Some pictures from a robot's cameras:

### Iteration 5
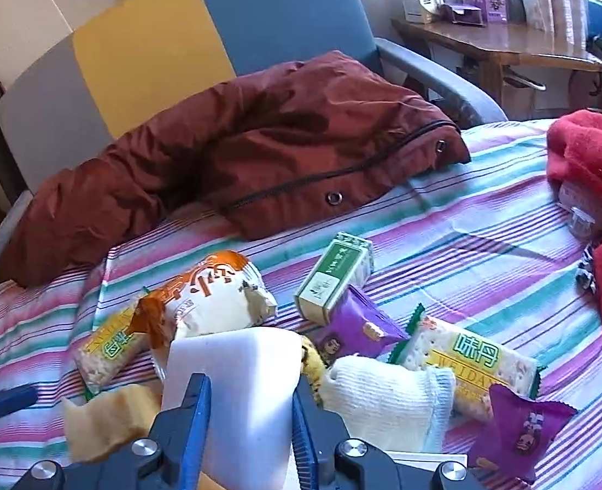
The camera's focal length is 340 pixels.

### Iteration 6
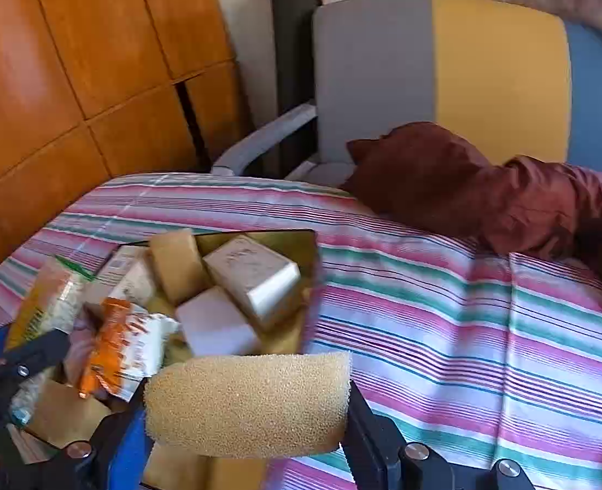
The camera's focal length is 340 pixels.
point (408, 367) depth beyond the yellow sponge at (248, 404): 7.0 in
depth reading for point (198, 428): 3.3 in
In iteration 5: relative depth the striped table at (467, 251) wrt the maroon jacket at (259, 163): -2.5 in
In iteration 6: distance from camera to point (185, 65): 43.7 in
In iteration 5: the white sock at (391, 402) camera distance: 6.5 in
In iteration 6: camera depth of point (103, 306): 12.3 in
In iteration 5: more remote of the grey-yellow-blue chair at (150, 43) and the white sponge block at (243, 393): the grey-yellow-blue chair
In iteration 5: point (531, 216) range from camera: 11.0 in
